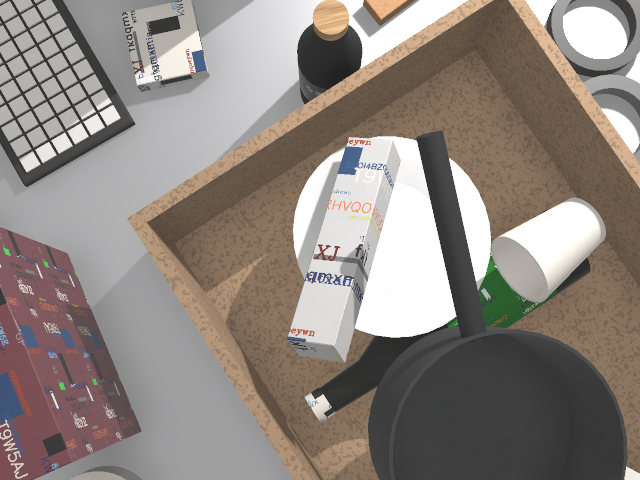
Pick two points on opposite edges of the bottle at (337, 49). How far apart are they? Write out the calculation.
Physical size ≈ 5.8 cm
Endpoints: (297, 53), (361, 47)
Size in pixels = √((361 - 297)² + (53 - 47)²) = 64 px
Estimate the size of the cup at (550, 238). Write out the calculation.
Physical size ≈ 10.4 cm
Endpoints: (507, 282), (587, 202)
Size in pixels = √((587 - 507)² + (282 - 202)²) = 113 px
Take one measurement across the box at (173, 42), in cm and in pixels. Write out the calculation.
Physical size ≈ 7.4 cm
Endpoints: (130, 52), (200, 37)
Size in pixels = √((200 - 130)² + (52 - 37)²) = 72 px
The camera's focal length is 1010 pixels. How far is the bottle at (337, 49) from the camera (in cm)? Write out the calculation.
Depth = focal length × physical size / size in pixels = 1010 × 5.8 / 64 = 91.5 cm
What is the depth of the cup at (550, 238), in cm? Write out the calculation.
Depth = focal length × physical size / size in pixels = 1010 × 10.4 / 113 = 93.0 cm
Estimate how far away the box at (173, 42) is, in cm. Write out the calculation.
Depth = focal length × physical size / size in pixels = 1010 × 7.4 / 72 = 103.8 cm
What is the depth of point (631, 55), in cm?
104.1
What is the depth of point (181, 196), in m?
0.88
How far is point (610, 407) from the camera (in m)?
0.84
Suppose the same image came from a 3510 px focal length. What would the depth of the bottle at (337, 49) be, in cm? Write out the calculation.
Depth = focal length × physical size / size in pixels = 3510 × 5.8 / 64 = 318.1 cm
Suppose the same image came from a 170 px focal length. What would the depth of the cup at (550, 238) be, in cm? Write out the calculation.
Depth = focal length × physical size / size in pixels = 170 × 10.4 / 113 = 15.6 cm
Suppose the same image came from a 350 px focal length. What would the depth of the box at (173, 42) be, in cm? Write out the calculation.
Depth = focal length × physical size / size in pixels = 350 × 7.4 / 72 = 36.0 cm
